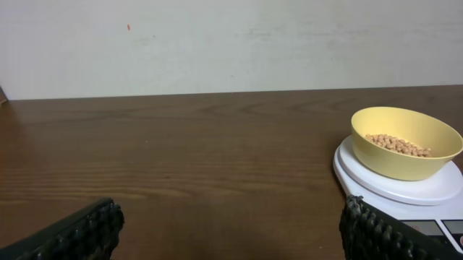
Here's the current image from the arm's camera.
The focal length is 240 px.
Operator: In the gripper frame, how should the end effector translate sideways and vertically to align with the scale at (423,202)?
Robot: It's 8.5 inches right and 4.6 inches down.
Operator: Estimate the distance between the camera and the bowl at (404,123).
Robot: It's about 13.0 inches away.
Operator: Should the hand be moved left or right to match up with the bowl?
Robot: Confirmed: right.
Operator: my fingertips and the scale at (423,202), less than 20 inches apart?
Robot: Yes.
